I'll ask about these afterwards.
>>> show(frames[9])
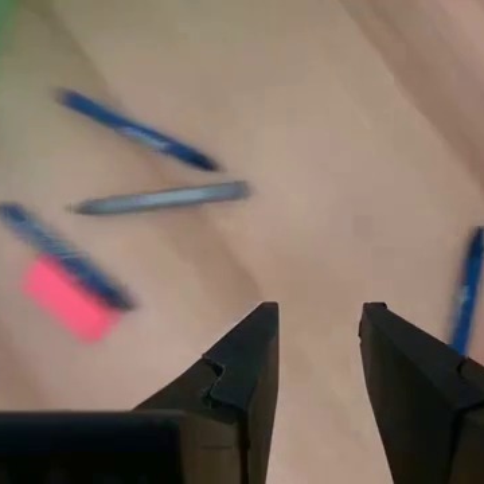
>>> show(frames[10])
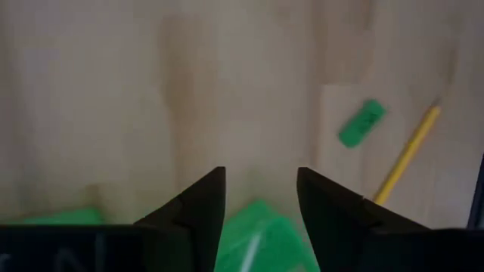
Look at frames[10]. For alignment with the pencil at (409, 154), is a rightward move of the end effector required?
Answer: Yes
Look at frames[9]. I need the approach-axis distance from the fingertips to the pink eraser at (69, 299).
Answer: 10.2 cm
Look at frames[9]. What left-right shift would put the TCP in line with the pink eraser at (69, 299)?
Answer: Left 12.0 cm
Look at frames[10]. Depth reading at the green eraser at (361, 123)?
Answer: 23.8 cm
